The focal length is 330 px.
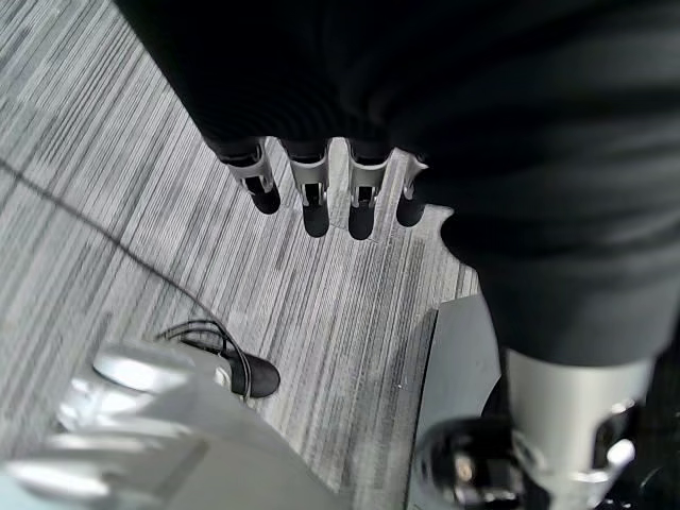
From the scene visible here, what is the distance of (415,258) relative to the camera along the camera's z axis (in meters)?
0.662

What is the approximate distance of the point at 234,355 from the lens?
0.528m

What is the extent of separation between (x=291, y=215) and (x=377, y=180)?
1.507 feet

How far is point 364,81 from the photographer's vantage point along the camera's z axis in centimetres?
5.4

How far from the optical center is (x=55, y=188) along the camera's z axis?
49.2cm

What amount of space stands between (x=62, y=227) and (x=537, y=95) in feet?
2.074

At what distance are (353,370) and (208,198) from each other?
388 mm

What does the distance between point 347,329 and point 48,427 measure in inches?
17.80

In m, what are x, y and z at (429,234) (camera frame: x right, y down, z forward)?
(0.168, -0.084, 0.679)

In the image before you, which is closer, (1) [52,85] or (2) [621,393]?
(2) [621,393]

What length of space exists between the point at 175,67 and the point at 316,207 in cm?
10.7

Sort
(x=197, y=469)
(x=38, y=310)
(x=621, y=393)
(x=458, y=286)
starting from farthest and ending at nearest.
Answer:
(x=458, y=286)
(x=38, y=310)
(x=197, y=469)
(x=621, y=393)

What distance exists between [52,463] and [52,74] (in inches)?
25.25

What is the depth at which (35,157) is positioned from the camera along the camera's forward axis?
489 mm

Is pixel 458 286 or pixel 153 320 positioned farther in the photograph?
pixel 458 286

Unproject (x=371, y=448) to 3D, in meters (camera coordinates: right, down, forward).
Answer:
(0.041, 0.307, 0.587)

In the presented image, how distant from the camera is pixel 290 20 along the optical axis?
0.050 meters

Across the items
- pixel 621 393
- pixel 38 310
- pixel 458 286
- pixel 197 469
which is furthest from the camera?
pixel 458 286

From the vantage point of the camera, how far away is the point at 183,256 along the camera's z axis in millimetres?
532

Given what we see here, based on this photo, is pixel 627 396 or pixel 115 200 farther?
pixel 115 200

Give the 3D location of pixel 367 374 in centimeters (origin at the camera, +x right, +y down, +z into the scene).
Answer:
(3.5, 18.1, 60.0)

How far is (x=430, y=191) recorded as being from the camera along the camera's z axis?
6.6 centimetres

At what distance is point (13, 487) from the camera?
0.125m
